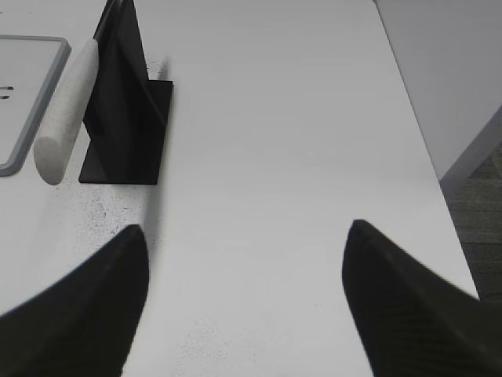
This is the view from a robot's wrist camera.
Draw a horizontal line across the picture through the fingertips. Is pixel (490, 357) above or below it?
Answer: Below.
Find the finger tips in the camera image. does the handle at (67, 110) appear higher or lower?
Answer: Higher.
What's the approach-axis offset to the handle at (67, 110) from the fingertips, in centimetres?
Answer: 15.7 cm.
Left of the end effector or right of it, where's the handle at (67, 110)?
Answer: Left.
